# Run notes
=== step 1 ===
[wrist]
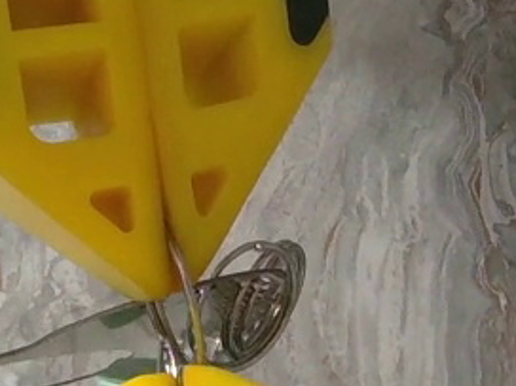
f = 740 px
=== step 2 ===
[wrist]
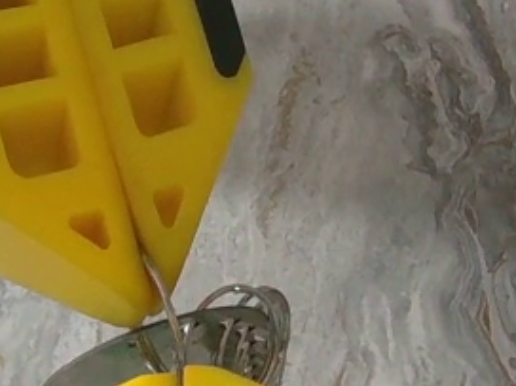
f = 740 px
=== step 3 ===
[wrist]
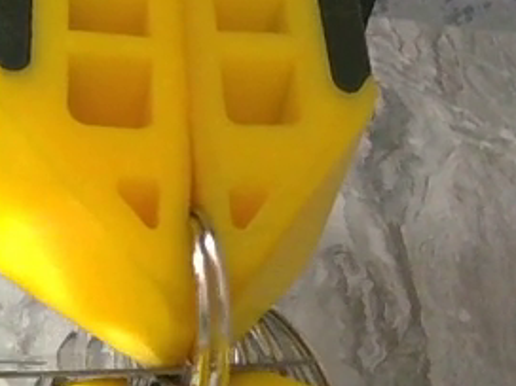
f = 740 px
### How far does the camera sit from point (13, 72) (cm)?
roughly 8.3 cm

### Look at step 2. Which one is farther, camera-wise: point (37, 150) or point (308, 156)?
point (308, 156)

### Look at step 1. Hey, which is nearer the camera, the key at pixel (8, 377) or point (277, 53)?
point (277, 53)

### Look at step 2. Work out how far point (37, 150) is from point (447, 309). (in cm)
roughly 30.4 cm

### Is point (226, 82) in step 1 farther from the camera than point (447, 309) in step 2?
no

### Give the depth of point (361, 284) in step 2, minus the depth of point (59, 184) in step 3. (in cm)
30.2 cm

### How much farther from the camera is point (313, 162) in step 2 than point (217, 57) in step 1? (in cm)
31.9 cm

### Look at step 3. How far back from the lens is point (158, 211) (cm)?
roughly 8.3 cm

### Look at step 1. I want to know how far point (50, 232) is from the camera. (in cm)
roughly 9.3 cm

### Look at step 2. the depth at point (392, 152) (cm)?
roughly 41.9 cm

